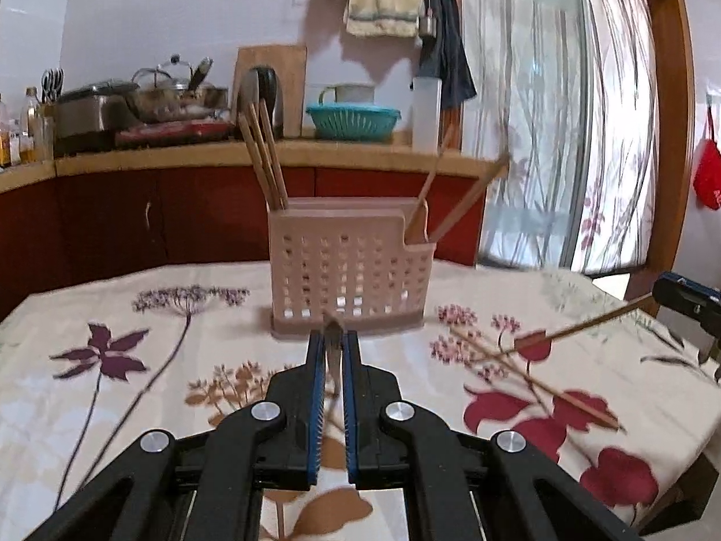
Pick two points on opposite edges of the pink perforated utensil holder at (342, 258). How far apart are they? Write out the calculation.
Real size ≈ 17.8 cm
Edges: (271, 268), (432, 263)
Size in the image = √((432 - 271)² + (268 - 263)²) = 161 px
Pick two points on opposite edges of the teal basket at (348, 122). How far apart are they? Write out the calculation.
Real size ≈ 24.7 cm
Edges: (312, 120), (395, 124)
Size in the image = √((395 - 312)² + (124 - 120)²) = 83 px
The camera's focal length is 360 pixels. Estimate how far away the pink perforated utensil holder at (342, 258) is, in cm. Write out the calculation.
Distance from the camera = focal length · real size / size in the image = 360 · 17.8 / 161 = 39.8 cm
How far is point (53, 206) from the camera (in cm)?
73.9
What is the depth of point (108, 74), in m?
1.148
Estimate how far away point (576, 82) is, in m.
1.225
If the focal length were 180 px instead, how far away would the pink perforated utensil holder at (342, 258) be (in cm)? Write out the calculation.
Distance from the camera = focal length · real size / size in the image = 180 · 17.8 / 161 = 19.9 cm
